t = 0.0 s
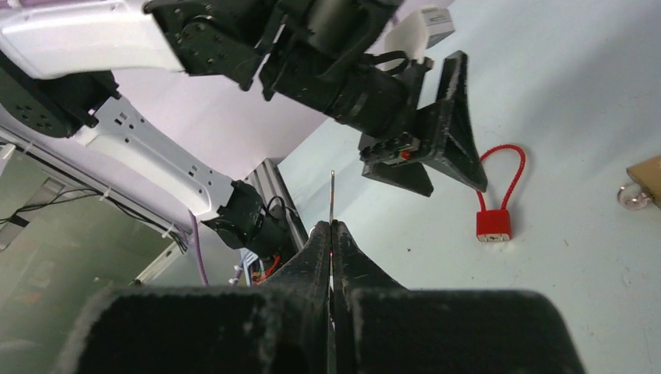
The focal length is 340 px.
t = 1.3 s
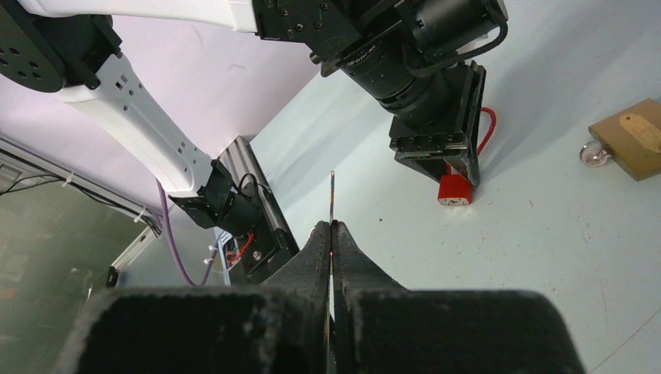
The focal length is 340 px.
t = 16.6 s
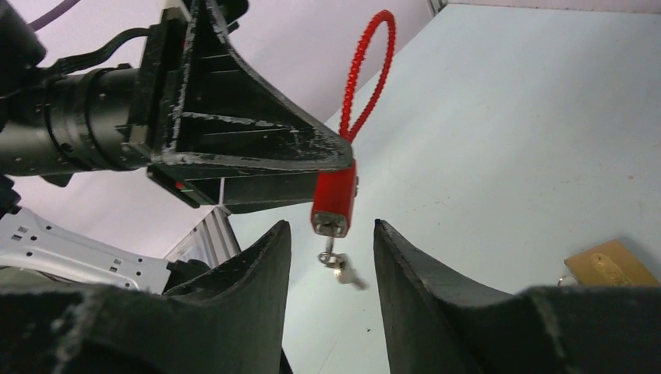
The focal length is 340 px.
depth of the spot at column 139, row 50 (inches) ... 23
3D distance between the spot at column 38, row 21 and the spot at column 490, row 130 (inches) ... 28
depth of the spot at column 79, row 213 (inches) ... 27
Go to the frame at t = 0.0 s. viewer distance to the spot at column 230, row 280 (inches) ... 25
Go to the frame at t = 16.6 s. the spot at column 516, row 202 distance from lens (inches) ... 16
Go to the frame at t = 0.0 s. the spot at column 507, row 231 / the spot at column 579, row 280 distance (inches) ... 3
